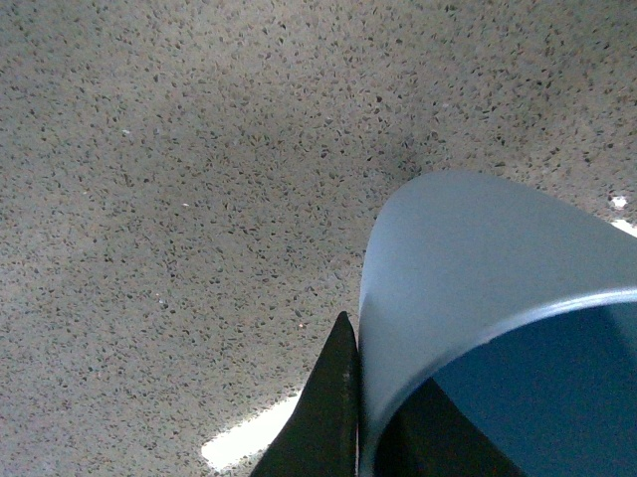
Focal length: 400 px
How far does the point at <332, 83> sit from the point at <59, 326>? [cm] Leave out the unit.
20.1
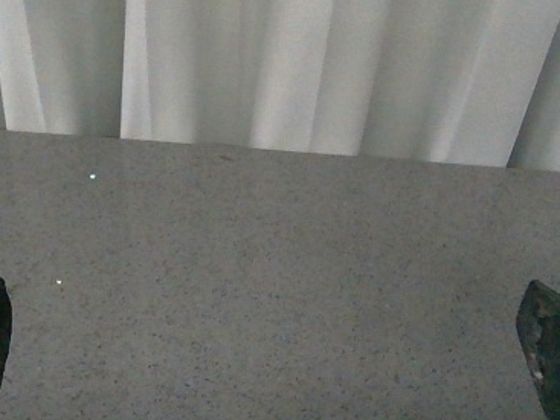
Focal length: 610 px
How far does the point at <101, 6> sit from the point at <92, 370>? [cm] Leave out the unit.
38.2
